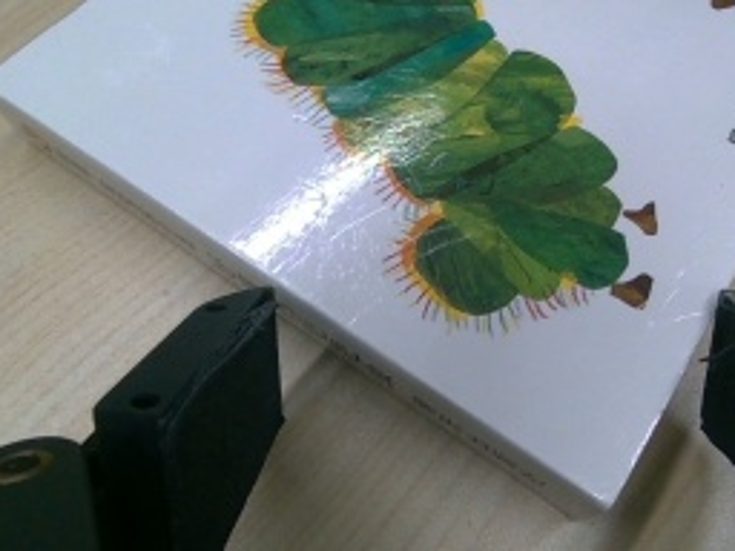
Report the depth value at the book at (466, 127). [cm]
11.6 cm or so.
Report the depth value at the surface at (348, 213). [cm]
10.4 cm or so.
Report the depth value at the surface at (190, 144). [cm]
11.2 cm or so.
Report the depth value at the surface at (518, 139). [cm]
11.4 cm or so.
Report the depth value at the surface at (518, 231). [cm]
10.2 cm or so.
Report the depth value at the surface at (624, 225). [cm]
10.3 cm or so.
